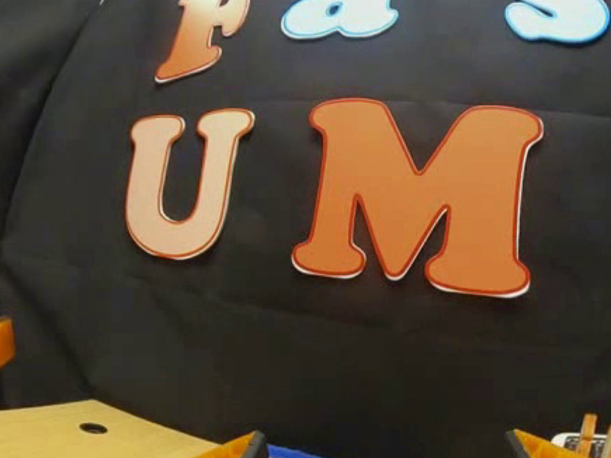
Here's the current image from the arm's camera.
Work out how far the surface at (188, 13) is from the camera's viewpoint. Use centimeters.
About 92.8 cm
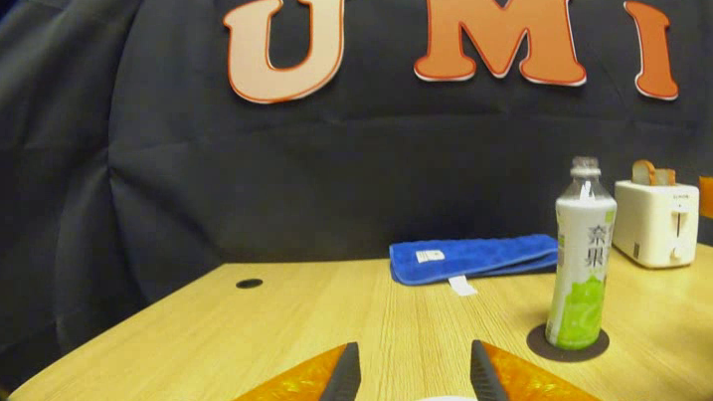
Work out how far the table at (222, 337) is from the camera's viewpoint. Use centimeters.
About 38.3 cm
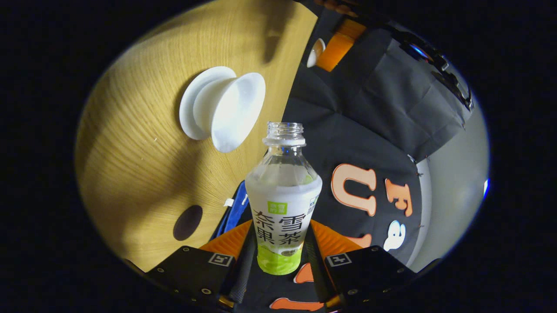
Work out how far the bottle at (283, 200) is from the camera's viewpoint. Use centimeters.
About 8.5 cm
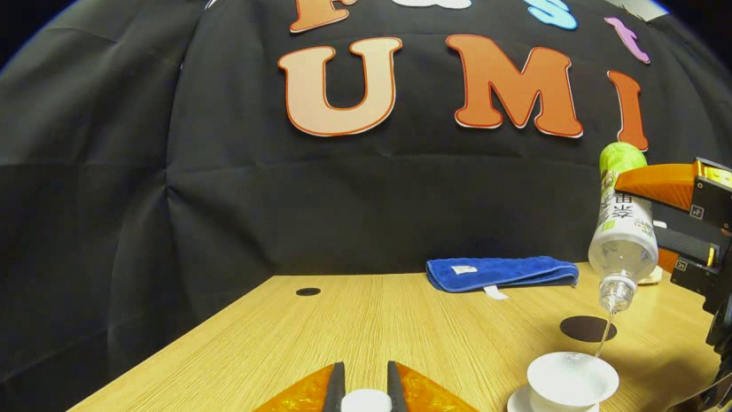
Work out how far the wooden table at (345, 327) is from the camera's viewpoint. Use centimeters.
About 42.4 cm
